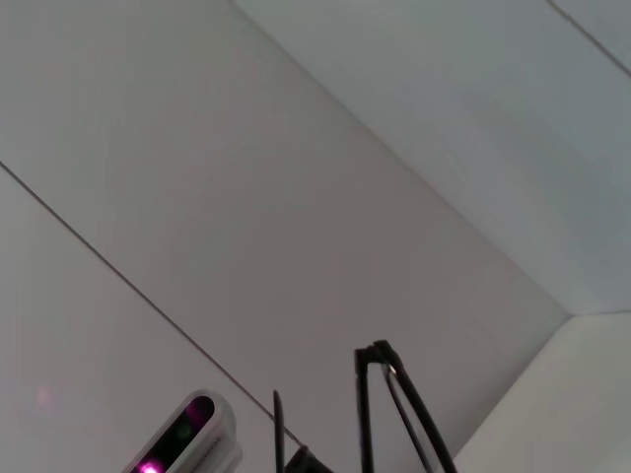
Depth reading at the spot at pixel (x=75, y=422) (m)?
Around 0.839 metres.
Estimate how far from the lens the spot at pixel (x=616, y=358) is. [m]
Around 0.667 metres.
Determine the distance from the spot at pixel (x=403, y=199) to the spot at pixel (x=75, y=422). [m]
Around 0.554 metres.
